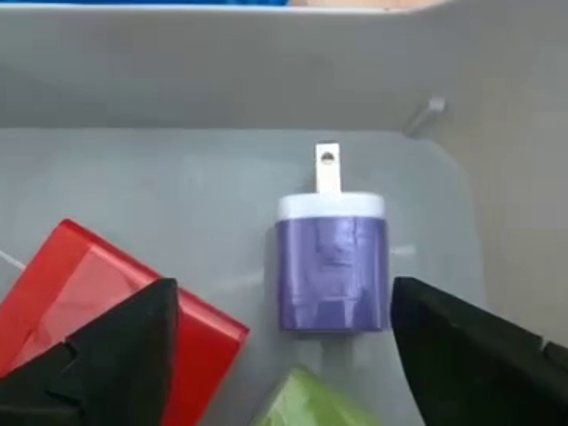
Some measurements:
1. Compute the depth of point <398, 110> in camera coordinates.
Options: 10 centimetres | 6 centimetres | 4 centimetres | 15 centimetres
15 centimetres
2. Which sits further from the lens, point <252, 233> or point <300, 286>?
Options: point <300, 286> | point <252, 233>
point <252, 233>
3. Estimate how far from the lens point <507, 297> is.
Options: 14 centimetres | 29 centimetres
14 centimetres
4. Does the gap between the lens and point <442, 41> exceed 6 centimetres?
Options: Yes | No
Yes
